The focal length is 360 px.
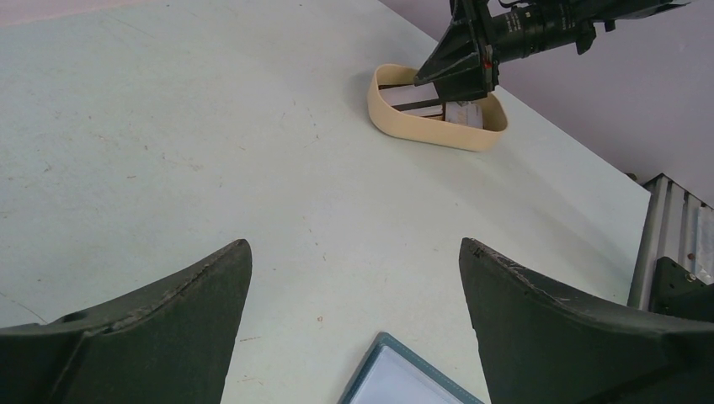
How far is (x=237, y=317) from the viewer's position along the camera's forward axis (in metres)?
0.132

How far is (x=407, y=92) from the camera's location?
0.477 m

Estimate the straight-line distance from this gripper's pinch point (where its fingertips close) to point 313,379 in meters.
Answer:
0.174

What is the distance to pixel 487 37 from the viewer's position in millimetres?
412

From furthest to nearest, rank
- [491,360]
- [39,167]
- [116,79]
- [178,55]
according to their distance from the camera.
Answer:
[178,55] > [116,79] > [39,167] > [491,360]

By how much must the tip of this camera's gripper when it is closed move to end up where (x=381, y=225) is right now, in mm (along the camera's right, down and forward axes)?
(25, 6, 228)

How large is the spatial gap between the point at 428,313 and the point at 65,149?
364mm

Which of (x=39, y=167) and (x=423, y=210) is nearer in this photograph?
(x=39, y=167)

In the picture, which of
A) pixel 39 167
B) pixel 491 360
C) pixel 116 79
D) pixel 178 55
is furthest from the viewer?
pixel 178 55

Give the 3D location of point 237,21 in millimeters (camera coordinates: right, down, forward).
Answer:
(-173, -259, 511)

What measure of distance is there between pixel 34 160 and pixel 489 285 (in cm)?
38.2

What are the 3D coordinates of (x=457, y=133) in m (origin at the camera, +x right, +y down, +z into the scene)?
(0.123, -0.087, 0.450)

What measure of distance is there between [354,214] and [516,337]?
0.285 meters

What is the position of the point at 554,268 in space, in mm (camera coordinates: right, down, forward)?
(225, 75, 413)

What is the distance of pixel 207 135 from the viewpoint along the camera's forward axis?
1.246 feet

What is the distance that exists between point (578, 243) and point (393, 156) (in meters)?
0.258

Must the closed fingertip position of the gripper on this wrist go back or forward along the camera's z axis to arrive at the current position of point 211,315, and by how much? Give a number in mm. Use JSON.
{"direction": "back", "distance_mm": 41}

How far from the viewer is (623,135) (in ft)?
2.023

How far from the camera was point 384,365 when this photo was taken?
285mm

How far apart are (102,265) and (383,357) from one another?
0.231 metres

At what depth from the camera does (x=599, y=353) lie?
6.3cm

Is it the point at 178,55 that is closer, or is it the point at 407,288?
the point at 407,288

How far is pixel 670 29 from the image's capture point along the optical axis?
51.3 centimetres

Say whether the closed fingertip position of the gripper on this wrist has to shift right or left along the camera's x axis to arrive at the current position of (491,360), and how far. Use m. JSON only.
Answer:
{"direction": "right", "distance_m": 0.044}

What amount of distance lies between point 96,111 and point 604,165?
2.275ft

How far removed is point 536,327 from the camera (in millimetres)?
85

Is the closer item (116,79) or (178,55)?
(116,79)
